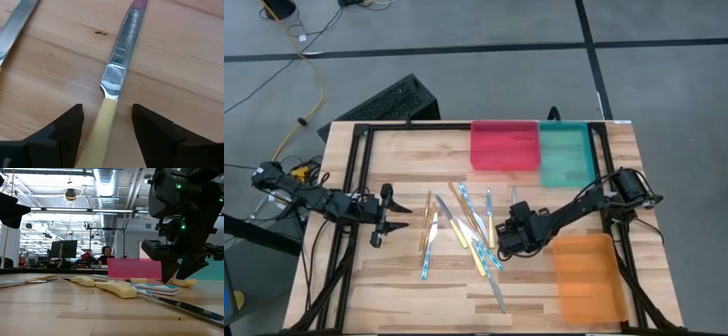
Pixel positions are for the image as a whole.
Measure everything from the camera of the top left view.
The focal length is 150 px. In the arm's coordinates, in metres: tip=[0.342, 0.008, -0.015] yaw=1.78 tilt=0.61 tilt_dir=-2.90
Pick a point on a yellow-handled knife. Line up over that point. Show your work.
Yellow-handled knife: at (116, 76)
Spot straight below the gripper: (107, 110)
Offset right in the image ≈ 0.005 m
Offset up in the image ≈ 0.023 m
Image right, in the arm's axes = (cos(yaw), sin(yaw)) = (cos(1.78), sin(1.78)) = (-0.208, 0.978)
Image up, in the arm's axes = (-sin(yaw), cos(yaw)) = (-0.978, -0.208)
Move = offset right × image right + offset up × image up = 0.005 × (-0.208, 0.978) + 0.023 × (-0.978, -0.208) = (-0.024, 0.000) m
Target = tip + move = (0.342, 0.008) + (-0.024, 0.000) = (0.318, 0.008) m
Length of the move = √((-0.024)² + 0.000²) = 0.024 m
Lined up before the move (within 0.02 m)? 0.024 ≥ 0.02, so no
